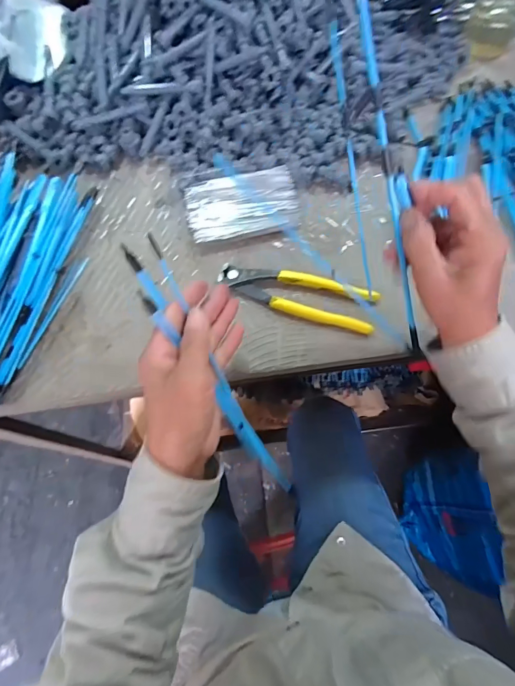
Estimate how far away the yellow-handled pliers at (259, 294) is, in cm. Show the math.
Opposite edges: (220, 282), (370, 324)
True span across the line of sight ≈ 16.5 cm
Span in the image = √((370 − 220)² + (324 − 282)²) = 156 px
Focal length ≈ 380 px
Distance = focal length × true span / span in the image = 380 × 16.5 / 156 = 40.2 cm
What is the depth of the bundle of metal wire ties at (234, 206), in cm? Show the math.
Opposite edges: (186, 215), (297, 195)
True span across the line of sight ≈ 13.4 cm
Span in the image = √((297 − 186)² + (215 − 195)²) = 113 px
Distance = focal length × true span / span in the image = 380 × 13.4 / 113 = 45.1 cm
